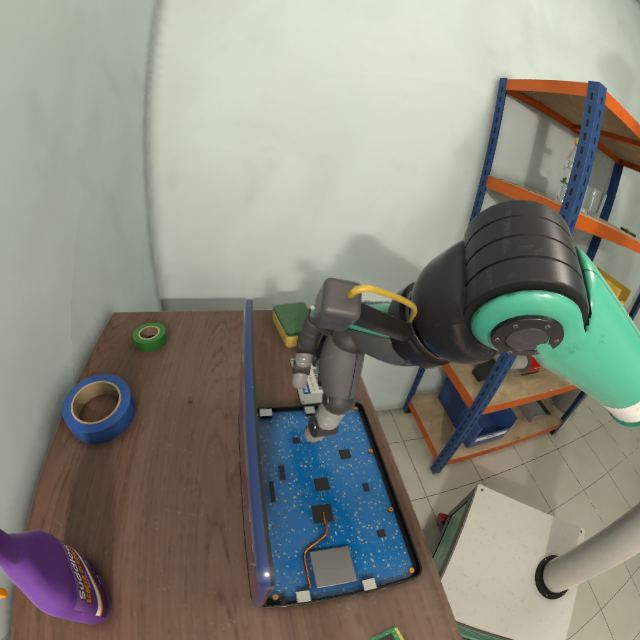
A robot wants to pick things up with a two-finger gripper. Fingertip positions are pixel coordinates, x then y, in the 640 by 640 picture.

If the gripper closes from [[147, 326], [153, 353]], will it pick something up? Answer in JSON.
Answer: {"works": true}

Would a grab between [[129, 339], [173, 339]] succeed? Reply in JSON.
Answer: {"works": true}

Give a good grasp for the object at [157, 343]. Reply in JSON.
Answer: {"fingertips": [[130, 344], [171, 334]]}

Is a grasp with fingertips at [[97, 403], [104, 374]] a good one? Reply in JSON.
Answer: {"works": true}

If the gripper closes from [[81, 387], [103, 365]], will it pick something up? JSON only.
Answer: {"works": false, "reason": "finger_hits_object"}

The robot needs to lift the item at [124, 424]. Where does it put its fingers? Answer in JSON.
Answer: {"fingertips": [[113, 403], [136, 390]]}

